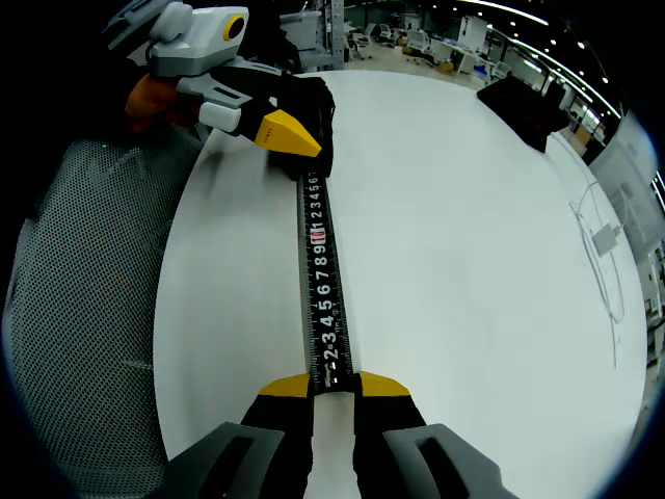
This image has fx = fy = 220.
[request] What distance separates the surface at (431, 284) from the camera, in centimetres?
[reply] 14.8 cm
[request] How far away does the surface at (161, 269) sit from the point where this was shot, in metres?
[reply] 0.160 m
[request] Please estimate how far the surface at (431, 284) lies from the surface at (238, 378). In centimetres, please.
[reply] 15.1 cm
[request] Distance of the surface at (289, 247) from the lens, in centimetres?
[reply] 16.3 cm
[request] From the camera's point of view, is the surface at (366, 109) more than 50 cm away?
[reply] No
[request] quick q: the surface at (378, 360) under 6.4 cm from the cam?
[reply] No
